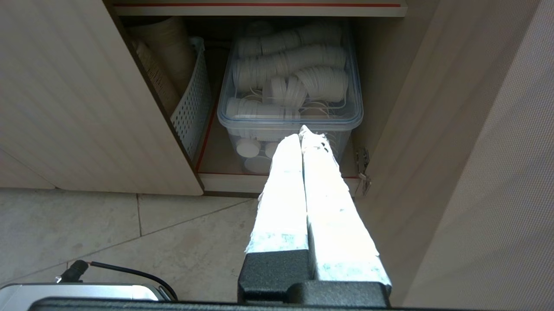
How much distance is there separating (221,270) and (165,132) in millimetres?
379

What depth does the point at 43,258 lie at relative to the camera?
723 millimetres

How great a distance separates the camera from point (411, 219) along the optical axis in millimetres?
429

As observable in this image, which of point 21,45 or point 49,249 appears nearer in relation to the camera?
point 21,45

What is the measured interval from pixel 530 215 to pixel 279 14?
1.372 feet

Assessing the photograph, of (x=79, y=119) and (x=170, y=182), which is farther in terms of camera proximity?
(x=170, y=182)

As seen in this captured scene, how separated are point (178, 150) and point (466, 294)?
532mm

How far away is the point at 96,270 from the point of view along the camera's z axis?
70.5 cm

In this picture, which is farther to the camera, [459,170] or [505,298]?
[459,170]

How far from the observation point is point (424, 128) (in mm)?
379

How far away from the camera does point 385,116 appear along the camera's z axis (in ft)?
1.699

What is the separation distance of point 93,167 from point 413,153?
0.703 m

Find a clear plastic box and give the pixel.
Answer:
(289, 117)

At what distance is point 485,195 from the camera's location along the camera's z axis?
272 millimetres

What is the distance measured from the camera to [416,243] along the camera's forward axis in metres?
0.418

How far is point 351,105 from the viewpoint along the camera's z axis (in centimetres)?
59.8

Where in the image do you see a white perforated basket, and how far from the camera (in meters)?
[192, 108], 0.717 meters

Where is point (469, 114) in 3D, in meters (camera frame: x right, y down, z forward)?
(0.201, -0.045, 0.288)

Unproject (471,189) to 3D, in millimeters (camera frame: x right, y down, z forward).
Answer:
(206, 34, 291)
